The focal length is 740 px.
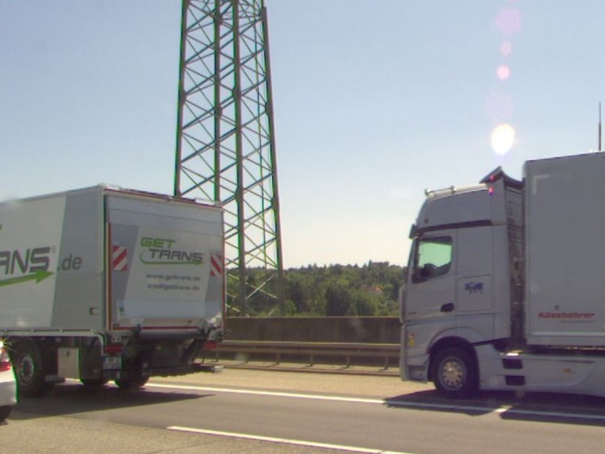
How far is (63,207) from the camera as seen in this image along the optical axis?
1479 cm

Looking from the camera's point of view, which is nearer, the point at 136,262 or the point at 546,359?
the point at 546,359

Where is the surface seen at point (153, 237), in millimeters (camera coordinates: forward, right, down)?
(14307, -2572, 213)

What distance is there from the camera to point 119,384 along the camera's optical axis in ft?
56.9

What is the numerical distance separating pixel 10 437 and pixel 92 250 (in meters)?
4.49

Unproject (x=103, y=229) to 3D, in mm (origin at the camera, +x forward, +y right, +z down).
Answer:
(13761, -3270, 85)

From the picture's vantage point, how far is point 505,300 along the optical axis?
12.5 metres

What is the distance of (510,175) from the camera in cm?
1287

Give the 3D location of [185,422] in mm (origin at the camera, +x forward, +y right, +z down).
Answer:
(10999, -1624, 2692)

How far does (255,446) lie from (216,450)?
17.8 inches

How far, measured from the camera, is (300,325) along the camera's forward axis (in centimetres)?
2277

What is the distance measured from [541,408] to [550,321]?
1421 millimetres

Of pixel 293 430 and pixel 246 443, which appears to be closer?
pixel 246 443

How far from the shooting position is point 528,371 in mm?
12008

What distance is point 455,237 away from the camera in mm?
13393

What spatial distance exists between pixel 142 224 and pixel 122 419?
12.7 feet

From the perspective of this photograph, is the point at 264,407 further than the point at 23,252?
No

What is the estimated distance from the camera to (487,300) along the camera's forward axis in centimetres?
1271

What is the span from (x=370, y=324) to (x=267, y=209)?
44.6 m

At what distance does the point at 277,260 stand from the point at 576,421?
54740mm

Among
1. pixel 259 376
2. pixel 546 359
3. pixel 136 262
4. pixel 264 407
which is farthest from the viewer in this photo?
pixel 259 376

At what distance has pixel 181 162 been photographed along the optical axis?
6240cm

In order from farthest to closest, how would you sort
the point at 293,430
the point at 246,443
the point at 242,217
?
the point at 242,217 → the point at 293,430 → the point at 246,443
